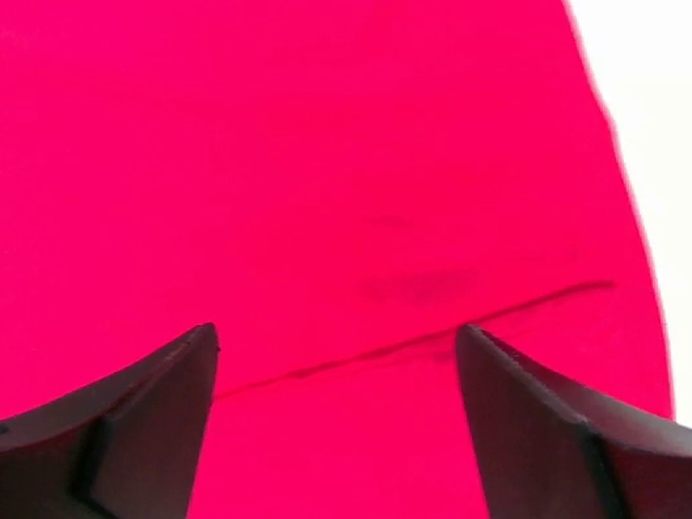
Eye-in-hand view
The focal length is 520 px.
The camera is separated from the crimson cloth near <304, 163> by 23.5 cm.
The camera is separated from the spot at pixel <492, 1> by 21.3 cm.
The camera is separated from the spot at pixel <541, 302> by 23.4 cm.
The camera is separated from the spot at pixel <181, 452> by 11.4 cm.
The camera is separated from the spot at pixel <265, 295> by 25.0 cm.
